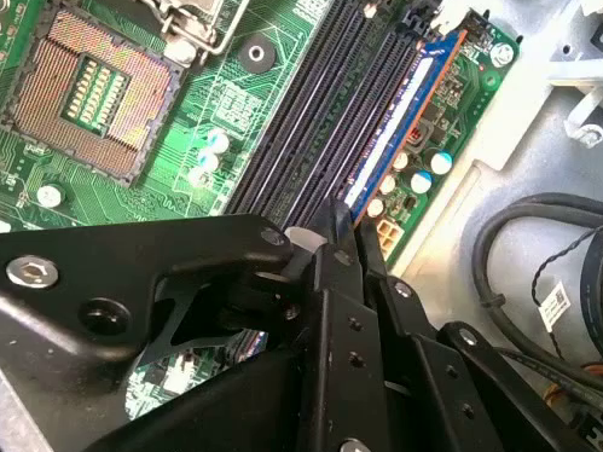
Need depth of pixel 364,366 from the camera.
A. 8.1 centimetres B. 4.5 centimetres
A.
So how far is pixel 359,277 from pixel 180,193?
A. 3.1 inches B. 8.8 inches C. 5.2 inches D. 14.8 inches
A.
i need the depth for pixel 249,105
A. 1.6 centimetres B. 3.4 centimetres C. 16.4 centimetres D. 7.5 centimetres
C.
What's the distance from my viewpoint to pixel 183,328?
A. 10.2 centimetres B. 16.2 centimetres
A.
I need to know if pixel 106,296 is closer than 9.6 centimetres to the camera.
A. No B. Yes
B.
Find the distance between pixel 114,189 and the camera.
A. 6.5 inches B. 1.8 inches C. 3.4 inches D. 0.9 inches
A.
